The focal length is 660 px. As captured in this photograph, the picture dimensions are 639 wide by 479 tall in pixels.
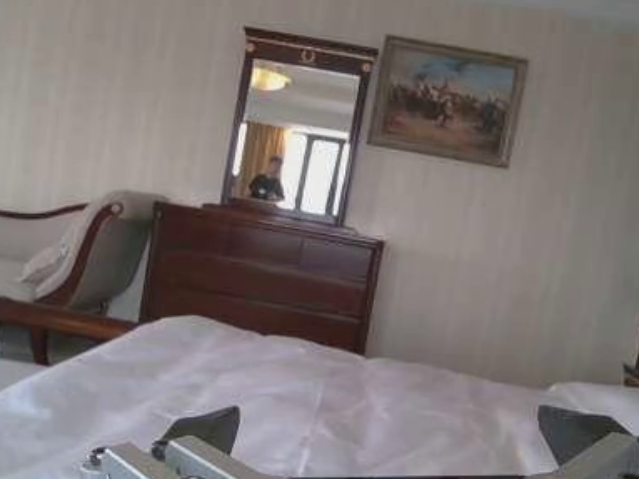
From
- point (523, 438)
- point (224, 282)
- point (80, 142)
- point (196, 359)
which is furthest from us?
point (80, 142)

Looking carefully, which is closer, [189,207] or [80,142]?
[189,207]

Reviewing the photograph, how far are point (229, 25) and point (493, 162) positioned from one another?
5.323ft

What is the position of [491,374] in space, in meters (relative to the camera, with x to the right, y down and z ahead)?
(0.964, 0.761, 3.626)

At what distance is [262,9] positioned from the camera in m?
3.655

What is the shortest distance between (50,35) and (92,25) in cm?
23.9

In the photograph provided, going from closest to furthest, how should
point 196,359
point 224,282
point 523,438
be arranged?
point 523,438, point 196,359, point 224,282

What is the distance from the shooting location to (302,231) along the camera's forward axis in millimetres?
3229

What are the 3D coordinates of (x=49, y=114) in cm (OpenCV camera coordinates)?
(-149.6, -69.0, 375.3)

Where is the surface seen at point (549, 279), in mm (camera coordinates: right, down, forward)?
(1278, 224, 3590)

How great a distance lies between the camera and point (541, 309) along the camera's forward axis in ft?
11.800

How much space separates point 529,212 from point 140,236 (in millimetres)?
2080

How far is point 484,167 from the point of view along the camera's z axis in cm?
359.9

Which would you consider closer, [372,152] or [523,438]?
[523,438]

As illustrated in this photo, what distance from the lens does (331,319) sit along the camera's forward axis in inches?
127.37

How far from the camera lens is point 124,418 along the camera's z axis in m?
1.004

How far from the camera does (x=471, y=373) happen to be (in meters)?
3.630

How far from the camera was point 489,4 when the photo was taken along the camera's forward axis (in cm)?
356.6

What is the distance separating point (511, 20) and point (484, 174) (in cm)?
83.7

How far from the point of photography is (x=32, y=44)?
12.283 ft

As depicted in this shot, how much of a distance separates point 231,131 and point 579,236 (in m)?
2.009

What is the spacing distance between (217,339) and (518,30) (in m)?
2.740
